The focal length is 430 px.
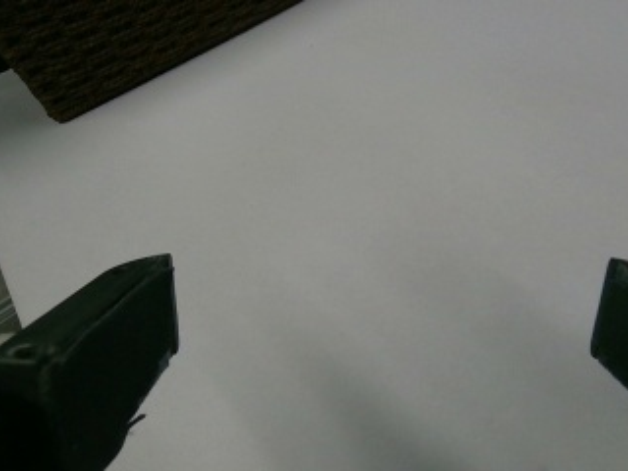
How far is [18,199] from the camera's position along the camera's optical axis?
31.4 centimetres

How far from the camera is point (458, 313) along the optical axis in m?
0.175

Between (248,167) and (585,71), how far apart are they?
0.734 feet

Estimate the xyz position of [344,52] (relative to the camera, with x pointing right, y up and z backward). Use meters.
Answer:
(0.026, 0.151, -0.350)

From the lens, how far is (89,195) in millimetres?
298

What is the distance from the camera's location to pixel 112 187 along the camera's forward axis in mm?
297

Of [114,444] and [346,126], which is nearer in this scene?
[114,444]

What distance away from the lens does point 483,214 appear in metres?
0.205

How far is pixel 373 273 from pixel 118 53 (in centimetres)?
30.8

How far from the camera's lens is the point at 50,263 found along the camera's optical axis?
26.0 cm

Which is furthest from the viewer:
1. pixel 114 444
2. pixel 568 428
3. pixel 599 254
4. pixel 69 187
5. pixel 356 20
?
pixel 356 20

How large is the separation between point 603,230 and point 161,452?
20.8 centimetres

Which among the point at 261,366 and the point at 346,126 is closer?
the point at 261,366

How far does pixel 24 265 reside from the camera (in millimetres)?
264

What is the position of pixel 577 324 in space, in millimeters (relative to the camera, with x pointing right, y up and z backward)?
(102, -35, -158)

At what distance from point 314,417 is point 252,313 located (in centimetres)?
5.9

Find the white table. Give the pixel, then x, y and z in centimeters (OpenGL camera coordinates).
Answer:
(436, 177), at (6.7, 3.2, -22.9)

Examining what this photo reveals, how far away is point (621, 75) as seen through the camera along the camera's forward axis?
249 millimetres
